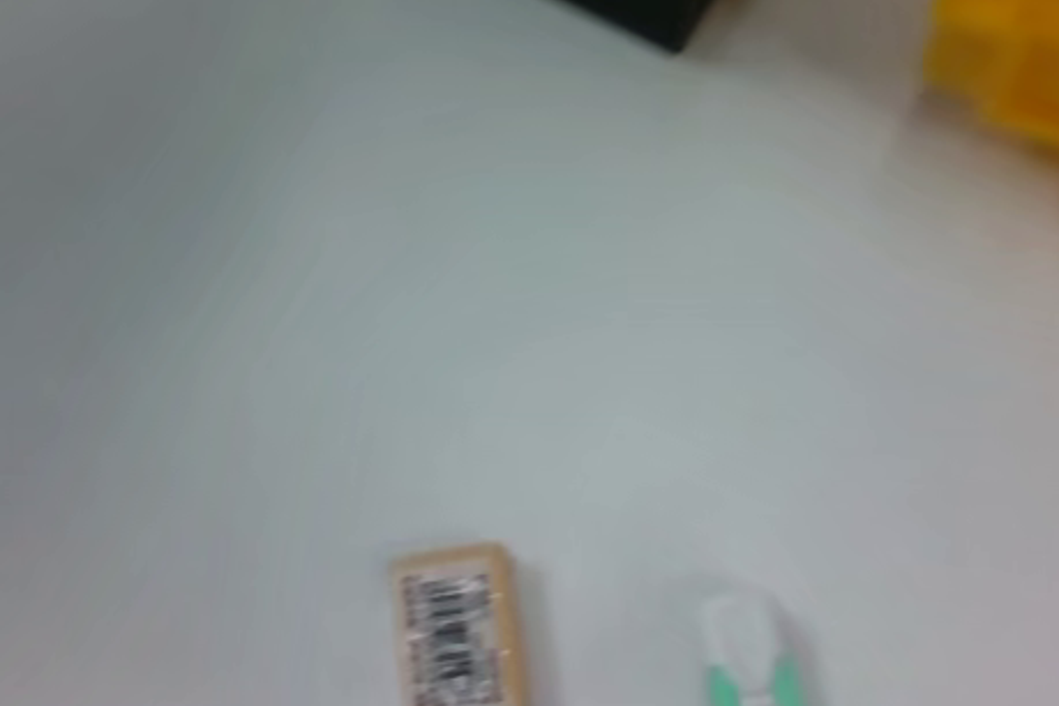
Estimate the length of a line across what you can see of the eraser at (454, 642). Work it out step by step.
Real size: about 2.3 cm
Opposite edges: (397, 649), (521, 634)
Size in the image = sqrt((521 - 397)^2 + (649 - 634)^2) = 125 px
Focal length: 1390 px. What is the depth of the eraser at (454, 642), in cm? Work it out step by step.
Depth = focal length * real size / size in the image = 1390 * 2.3 / 125 = 25.6 cm
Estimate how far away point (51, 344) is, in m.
0.295
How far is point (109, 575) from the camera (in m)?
0.275
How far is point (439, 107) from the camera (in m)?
0.311
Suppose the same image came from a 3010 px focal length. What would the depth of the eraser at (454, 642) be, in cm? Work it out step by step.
Depth = focal length * real size / size in the image = 3010 * 2.3 / 125 = 55.4 cm
